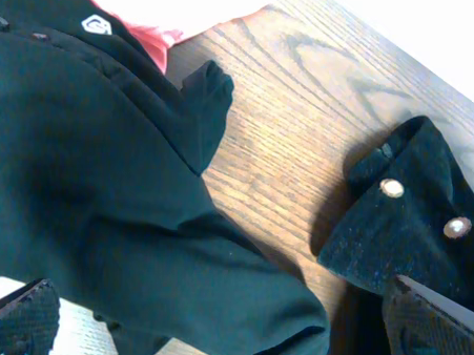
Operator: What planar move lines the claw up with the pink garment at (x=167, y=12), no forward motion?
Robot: 0.045 m to the left, then 0.068 m up
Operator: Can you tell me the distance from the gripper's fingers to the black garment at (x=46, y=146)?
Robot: 0.156 m
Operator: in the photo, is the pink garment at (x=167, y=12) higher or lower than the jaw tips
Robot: higher
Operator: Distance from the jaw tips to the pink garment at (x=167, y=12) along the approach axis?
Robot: 0.295 m
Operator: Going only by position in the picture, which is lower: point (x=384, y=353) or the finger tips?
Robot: point (x=384, y=353)
